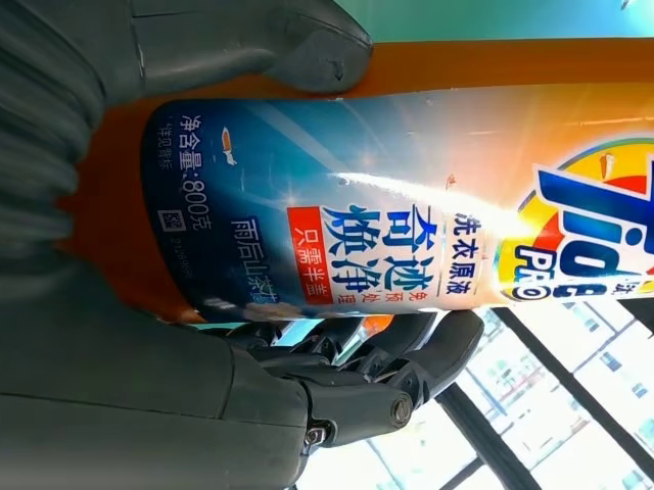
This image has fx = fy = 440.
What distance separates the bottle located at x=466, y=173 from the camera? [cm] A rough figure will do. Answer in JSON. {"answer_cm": 11}
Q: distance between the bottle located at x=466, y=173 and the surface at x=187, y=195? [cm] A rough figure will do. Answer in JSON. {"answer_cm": 7}
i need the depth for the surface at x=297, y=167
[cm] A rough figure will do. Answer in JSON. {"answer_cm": 11}
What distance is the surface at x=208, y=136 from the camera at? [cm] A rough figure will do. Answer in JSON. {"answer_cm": 11}
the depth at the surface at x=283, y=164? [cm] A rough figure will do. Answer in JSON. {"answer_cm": 11}
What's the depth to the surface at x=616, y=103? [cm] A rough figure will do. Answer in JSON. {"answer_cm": 10}
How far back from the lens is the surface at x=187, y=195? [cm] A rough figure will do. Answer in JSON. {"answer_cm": 11}
